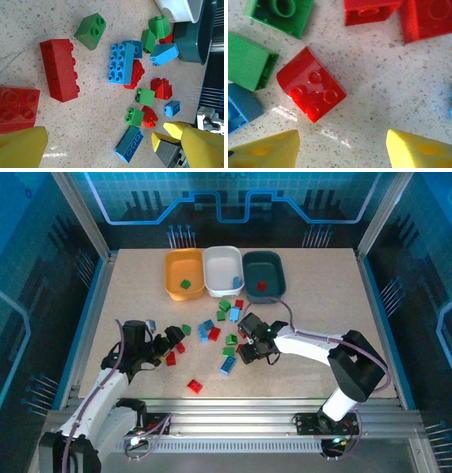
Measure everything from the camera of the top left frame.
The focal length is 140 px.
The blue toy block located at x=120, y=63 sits 5.3in from the gripper's fingertips.
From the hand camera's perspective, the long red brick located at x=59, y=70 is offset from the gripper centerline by 1.0in up.
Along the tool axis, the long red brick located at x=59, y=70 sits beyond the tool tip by 2.2in.
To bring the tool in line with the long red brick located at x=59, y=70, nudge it left.
